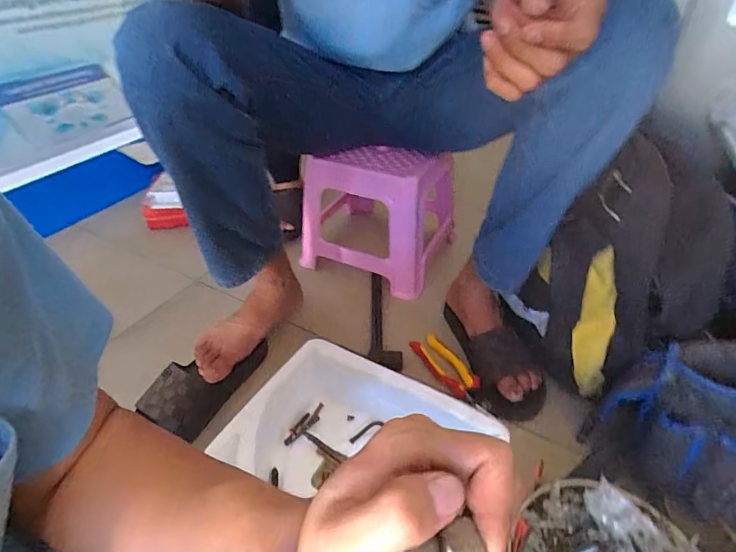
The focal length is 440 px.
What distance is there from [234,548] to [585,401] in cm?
59.7

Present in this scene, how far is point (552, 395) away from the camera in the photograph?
0.703 metres

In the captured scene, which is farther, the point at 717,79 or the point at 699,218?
the point at 717,79

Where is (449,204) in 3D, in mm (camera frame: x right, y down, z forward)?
(192, -169, 1051)

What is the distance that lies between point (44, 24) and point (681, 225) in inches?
58.57

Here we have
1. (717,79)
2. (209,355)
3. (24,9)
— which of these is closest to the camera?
(209,355)

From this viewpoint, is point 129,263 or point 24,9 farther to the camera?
point 24,9

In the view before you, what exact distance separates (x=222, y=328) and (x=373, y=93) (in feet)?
1.619

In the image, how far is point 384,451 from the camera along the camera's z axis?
0.195 meters

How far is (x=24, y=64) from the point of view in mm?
1137

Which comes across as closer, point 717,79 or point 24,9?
point 717,79

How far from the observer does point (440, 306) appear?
88.8 cm

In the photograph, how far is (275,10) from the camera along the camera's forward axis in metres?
0.716

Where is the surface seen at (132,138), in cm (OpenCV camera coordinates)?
(-61.2, -35.7, 115.1)

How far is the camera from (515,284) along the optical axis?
0.696 meters

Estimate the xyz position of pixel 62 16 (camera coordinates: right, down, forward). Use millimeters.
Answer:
(-807, -685, 1169)

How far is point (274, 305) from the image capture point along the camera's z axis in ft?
2.581

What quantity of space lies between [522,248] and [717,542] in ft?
1.420

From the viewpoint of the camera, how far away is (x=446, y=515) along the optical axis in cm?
16.7

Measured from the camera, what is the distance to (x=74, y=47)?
3.848ft

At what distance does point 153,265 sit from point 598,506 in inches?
36.24

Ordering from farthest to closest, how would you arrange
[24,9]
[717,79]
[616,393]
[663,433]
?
1. [24,9]
2. [717,79]
3. [616,393]
4. [663,433]

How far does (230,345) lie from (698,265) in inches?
26.40
